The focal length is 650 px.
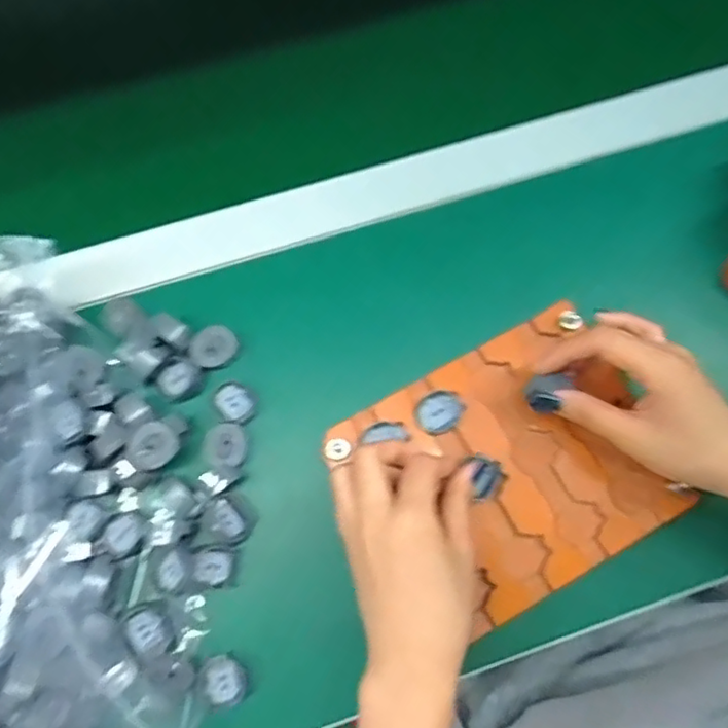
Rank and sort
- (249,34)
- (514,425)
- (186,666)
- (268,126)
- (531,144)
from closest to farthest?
(186,666) < (514,425) < (531,144) < (268,126) < (249,34)

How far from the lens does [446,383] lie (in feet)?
1.34

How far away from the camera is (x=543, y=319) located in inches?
16.61

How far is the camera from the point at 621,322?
0.41 m

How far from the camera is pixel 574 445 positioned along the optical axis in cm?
40.1

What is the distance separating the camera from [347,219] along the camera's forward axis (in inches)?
19.13

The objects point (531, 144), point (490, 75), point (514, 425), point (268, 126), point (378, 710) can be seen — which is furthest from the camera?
point (268, 126)

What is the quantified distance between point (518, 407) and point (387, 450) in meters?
0.09

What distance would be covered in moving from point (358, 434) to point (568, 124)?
0.915 feet

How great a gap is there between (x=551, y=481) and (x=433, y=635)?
12.7 centimetres

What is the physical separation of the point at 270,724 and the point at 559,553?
0.20 m

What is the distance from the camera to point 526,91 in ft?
2.73

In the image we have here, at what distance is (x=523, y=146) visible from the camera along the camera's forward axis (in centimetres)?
48.8

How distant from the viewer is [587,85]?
79.0cm

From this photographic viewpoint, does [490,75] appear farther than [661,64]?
Yes

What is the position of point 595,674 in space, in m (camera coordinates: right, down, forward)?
(0.128, 0.172, 0.360)

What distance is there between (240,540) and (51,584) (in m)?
0.10

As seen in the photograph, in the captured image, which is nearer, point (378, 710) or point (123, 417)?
point (378, 710)

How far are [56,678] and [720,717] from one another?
1.040 ft

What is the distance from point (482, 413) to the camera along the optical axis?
0.41 meters

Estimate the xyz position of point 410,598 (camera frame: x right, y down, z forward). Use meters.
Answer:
(0.023, 0.117, 0.324)

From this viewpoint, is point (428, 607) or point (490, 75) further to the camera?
point (490, 75)

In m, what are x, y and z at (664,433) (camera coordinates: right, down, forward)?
(0.162, 0.037, 0.350)
